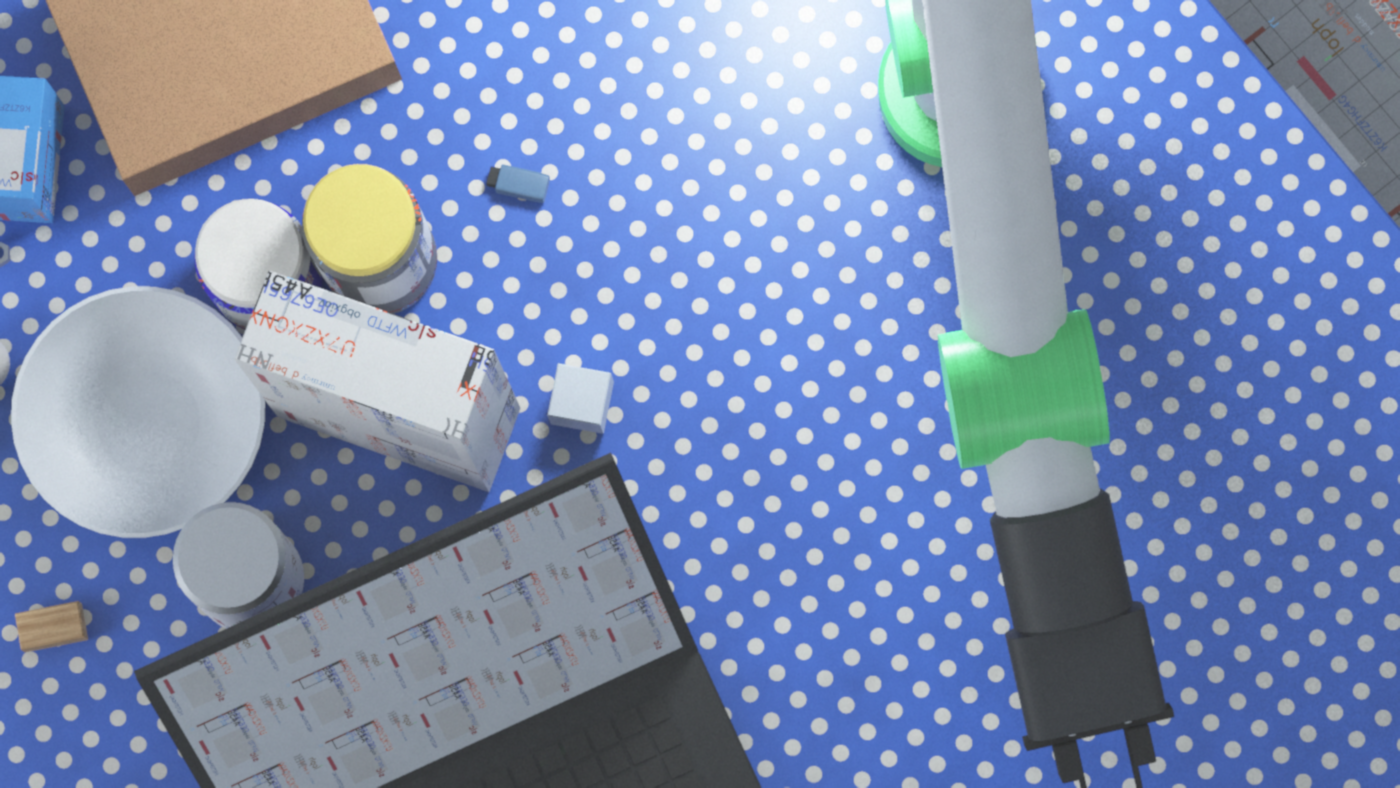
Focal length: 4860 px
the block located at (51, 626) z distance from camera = 10.7ft.
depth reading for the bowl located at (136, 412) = 10.8ft.
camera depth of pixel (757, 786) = 10.6ft.
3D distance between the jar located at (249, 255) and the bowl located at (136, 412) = 0.5ft.
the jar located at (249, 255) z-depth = 10.6ft.
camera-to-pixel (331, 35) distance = 10.8ft.
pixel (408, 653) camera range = 10.4ft.
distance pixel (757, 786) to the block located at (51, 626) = 1.6ft.
